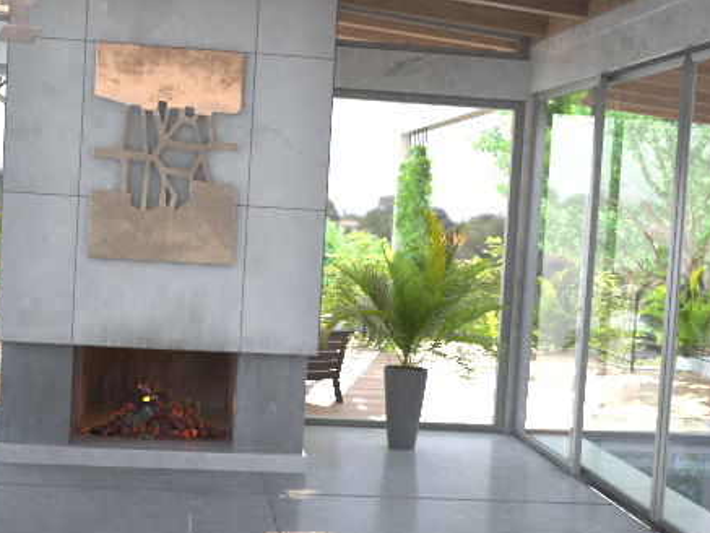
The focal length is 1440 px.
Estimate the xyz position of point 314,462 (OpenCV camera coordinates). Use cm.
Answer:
(-28, 133, 978)

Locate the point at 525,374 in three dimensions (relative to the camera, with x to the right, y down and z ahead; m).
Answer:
(1.35, 0.86, 11.37)

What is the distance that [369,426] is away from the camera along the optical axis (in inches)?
454

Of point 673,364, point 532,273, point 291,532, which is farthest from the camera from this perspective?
point 532,273

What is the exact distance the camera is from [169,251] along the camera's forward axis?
360 inches

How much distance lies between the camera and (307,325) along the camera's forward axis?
30.6ft

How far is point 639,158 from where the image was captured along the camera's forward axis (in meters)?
9.12

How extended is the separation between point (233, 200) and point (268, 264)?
466 mm

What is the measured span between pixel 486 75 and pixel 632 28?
264 cm

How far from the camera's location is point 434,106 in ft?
37.8

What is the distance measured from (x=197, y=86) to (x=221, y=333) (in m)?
1.58

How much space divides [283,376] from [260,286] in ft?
2.07

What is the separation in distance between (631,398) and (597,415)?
0.72 metres

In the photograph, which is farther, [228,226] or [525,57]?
[525,57]

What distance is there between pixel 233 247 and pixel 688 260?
2863 mm

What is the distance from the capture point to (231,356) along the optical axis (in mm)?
10535

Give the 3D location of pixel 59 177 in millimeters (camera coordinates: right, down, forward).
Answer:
(-1856, -554, 9085)

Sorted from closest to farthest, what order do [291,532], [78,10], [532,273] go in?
[291,532] → [78,10] → [532,273]

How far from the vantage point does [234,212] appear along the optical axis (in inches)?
362

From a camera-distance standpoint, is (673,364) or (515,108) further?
(515,108)

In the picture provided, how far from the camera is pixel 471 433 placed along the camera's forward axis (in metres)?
11.5

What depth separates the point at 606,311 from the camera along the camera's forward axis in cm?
961

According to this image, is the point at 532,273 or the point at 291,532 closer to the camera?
the point at 291,532
